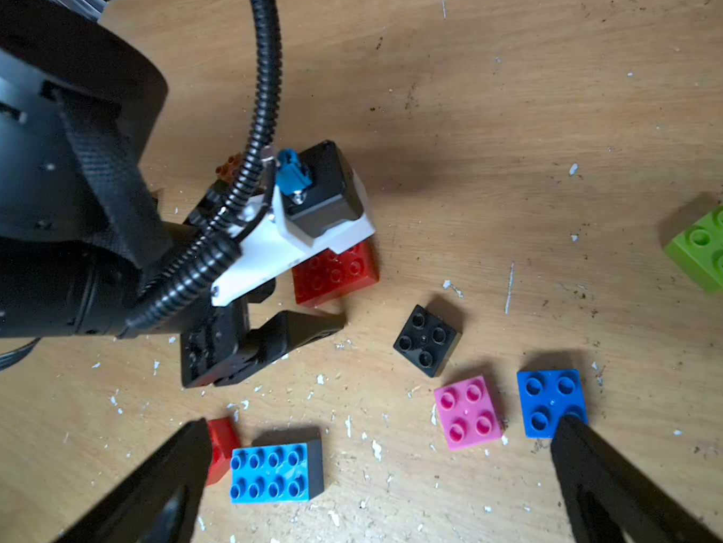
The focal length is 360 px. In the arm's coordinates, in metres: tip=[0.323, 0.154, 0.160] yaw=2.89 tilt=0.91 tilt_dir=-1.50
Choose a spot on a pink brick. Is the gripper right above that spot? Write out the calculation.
Pink brick: at (468, 412)
Going straight down, the gripper lands at: (460, 409)
Error right in the image ~ 0.004 m
Error up in the image ~ -0.001 m
Image right, in the arm's axes = (cos(yaw), sin(yaw)) = (cos(2.89), sin(2.89)) = (-0.969, 0.249)
Image up, in the arm's axes = (-sin(yaw), cos(yaw)) = (-0.249, -0.969)
Move = error right * image right + error up * image up = 0.004 * (-0.969, 0.249) + (-0.001) * (-0.249, -0.969) = (-0.004, 0.002) m
New position = tip + move = (0.323, 0.154) + (-0.004, 0.002) = (0.319, 0.156) m
Length of the move = sqrt((-0.004)**2 + 0.002**2) = 0.004 m
Lined up (within 0.02 m)? 0.004 < 0.02, so yes
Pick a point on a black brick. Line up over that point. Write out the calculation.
Black brick: at (427, 339)
Going straight down, the gripper lands at: (460, 409)
Error right in the image ~ -0.018 m
Error up in the image ~ 0.038 m
Image right, in the arm's axes = (cos(yaw), sin(yaw)) = (cos(2.89), sin(2.89)) = (-0.969, 0.249)
Image up, in the arm's axes = (-sin(yaw), cos(yaw)) = (-0.249, -0.969)
Move = error right * image right + error up * image up = -0.018 * (-0.969, 0.249) + 0.038 * (-0.249, -0.969) = (0.008, -0.041) m
New position = tip + move = (0.323, 0.154) + (0.008, -0.041) = (0.331, 0.113) m
Length of the move = sqrt(0.008**2 + (-0.041)**2) = 0.042 m
Lined up before moving (within 0.02 m)? 0.042 >= 0.02, so no
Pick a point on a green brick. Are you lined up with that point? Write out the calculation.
Green brick: at (722, 248)
Going straight down, the gripper lands at: (460, 409)
Error right in the image ~ 0.139 m
Error up in the image ~ 0.074 m
Image right, in the arm's axes = (cos(yaw), sin(yaw)) = (cos(2.89), sin(2.89)) = (-0.969, 0.249)
Image up, in the arm's axes = (-sin(yaw), cos(yaw)) = (-0.249, -0.969)
Move = error right * image right + error up * image up = 0.139 * (-0.969, 0.249) + 0.074 * (-0.249, -0.969) = (-0.153, -0.037) m
New position = tip + move = (0.323, 0.154) + (-0.153, -0.037) = (0.170, 0.117) m
Length of the move = sqrt((-0.153)**2 + (-0.037)**2) = 0.157 m
Lined up (within 0.02 m)? 0.157 >= 0.02, so no
